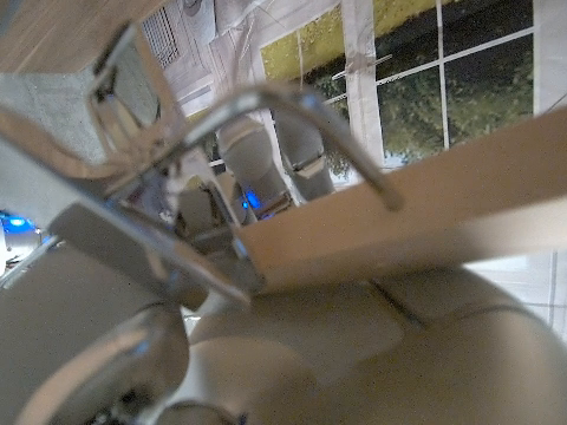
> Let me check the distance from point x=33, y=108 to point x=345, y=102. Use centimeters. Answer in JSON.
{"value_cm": 84.7}
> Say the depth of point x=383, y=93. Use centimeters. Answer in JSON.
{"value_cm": 40.1}
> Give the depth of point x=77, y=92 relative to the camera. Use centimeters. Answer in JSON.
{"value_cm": 74.7}
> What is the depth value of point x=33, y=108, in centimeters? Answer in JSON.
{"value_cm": 65.3}
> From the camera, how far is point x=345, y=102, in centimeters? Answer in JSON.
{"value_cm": 43.4}
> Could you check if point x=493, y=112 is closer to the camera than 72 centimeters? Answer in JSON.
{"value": true}
